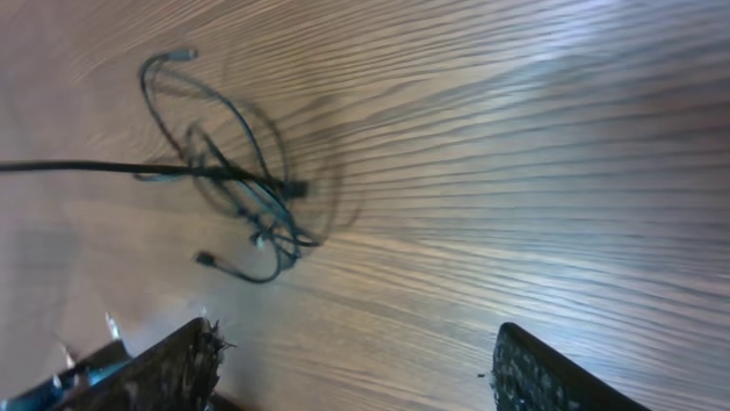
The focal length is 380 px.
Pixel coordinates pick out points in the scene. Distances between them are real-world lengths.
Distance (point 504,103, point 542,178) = 5 cm
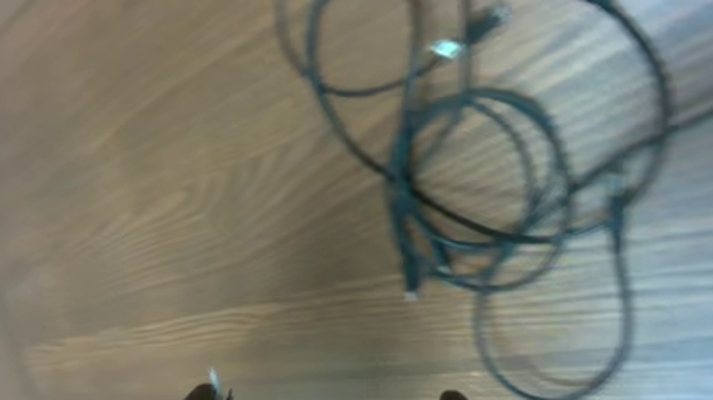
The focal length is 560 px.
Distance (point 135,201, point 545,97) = 42 cm
